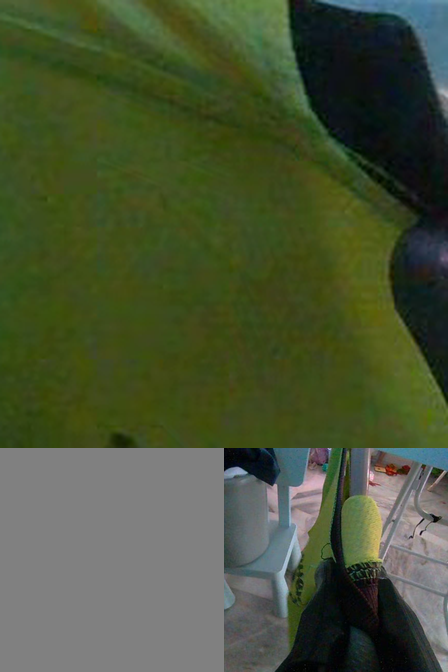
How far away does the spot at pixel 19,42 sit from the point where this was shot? 12.1 cm.
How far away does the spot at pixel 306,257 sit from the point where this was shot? 11.4 cm.
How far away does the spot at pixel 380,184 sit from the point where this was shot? 10.1 cm.
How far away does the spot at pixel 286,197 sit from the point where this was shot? 11.2 cm.
